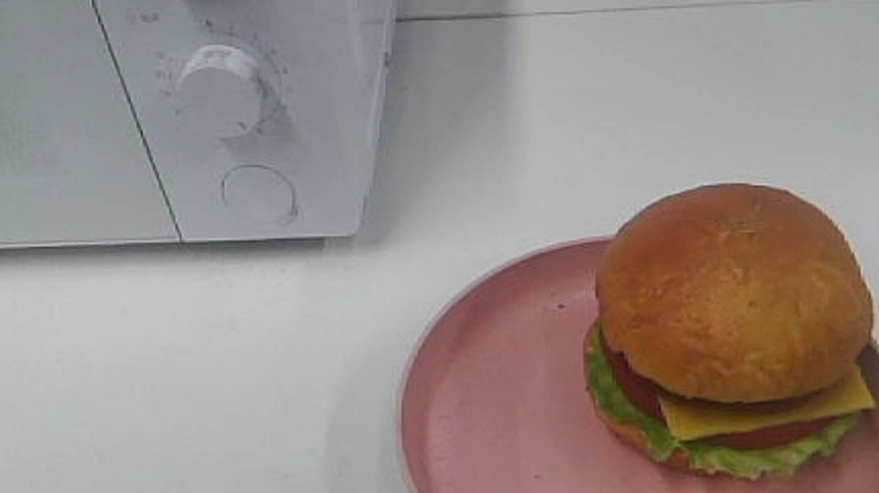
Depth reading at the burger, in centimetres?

37.4 centimetres

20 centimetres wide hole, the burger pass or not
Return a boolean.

True

